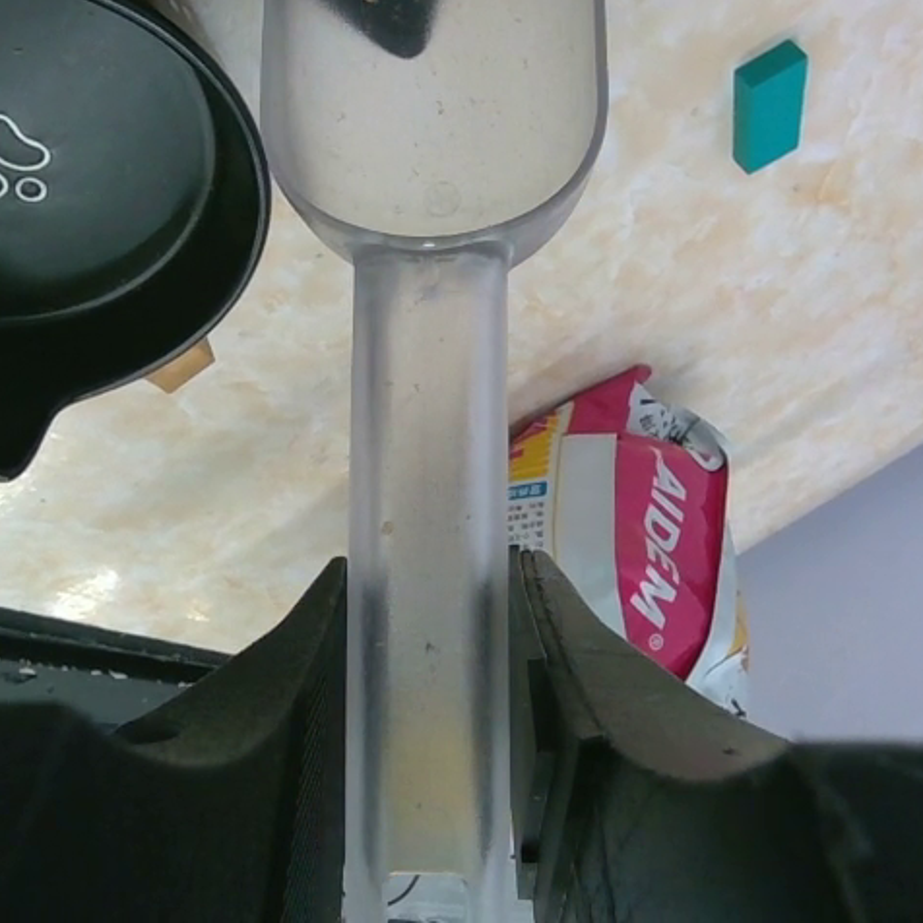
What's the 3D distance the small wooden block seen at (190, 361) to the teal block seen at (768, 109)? The real-world distance between the small wooden block seen at (190, 361) and the teal block seen at (768, 109) is approximately 25.1 cm.
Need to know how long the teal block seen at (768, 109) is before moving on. At full length, the teal block seen at (768, 109) measures close to 4.9 cm.
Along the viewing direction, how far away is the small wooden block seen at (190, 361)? The small wooden block seen at (190, 361) is at a depth of 27.2 cm.
